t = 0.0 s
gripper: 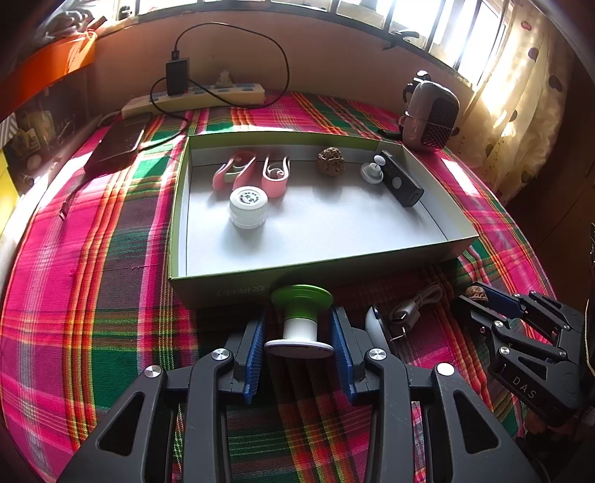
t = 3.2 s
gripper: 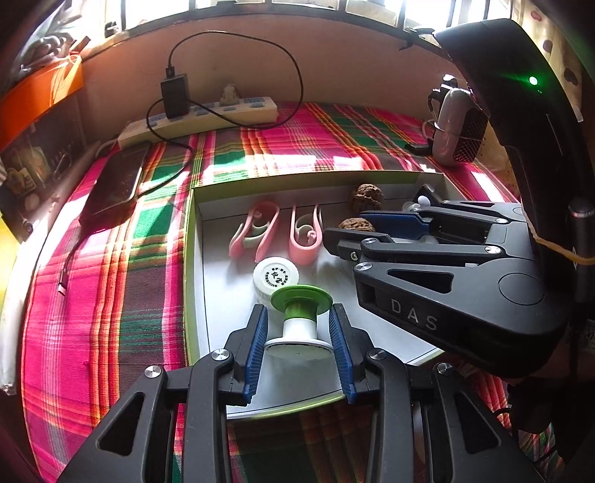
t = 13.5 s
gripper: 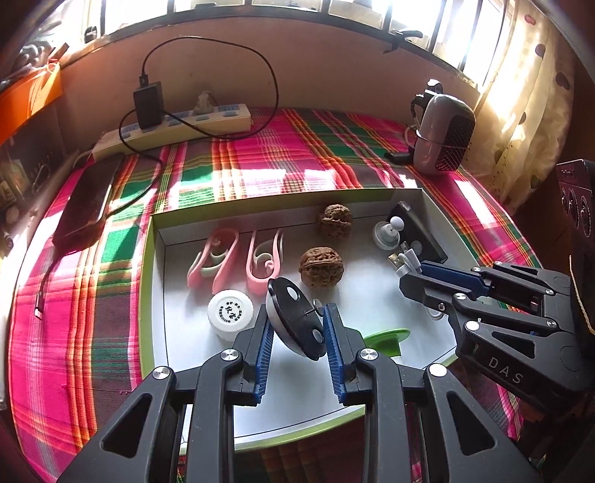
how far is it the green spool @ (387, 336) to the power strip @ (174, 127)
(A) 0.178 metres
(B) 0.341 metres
(B)
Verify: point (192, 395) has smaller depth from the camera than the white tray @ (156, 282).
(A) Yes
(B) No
(A)
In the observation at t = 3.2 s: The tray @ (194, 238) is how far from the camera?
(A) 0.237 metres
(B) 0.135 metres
(B)
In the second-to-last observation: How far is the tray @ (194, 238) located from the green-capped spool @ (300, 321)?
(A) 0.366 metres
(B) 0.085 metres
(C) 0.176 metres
(B)
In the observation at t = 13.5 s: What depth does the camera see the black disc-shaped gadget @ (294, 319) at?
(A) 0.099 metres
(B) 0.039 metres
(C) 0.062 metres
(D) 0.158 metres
(A)
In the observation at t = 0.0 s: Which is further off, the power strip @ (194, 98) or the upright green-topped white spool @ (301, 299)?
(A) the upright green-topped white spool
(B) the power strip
(B)
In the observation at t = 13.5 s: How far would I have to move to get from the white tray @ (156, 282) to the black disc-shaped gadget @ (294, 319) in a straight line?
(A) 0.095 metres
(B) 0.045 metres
(A)
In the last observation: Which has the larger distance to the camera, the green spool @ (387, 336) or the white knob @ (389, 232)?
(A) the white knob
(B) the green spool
(A)
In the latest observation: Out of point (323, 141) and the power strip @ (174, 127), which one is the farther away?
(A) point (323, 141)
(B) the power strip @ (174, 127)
(A)
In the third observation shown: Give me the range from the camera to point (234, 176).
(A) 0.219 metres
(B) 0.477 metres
(A)
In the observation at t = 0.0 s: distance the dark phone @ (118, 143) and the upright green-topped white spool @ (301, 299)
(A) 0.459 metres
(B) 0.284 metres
(B)
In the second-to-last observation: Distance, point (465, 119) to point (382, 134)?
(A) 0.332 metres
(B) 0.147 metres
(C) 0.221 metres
(B)
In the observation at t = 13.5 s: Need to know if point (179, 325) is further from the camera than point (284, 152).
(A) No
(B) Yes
(A)
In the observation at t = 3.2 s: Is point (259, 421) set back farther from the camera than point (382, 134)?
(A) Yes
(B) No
(B)
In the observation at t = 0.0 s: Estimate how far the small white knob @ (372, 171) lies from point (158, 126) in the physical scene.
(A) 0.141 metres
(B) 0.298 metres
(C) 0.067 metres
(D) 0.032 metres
(B)
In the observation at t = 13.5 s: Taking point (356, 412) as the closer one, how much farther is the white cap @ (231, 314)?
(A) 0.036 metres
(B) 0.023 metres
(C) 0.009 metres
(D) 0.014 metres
(A)
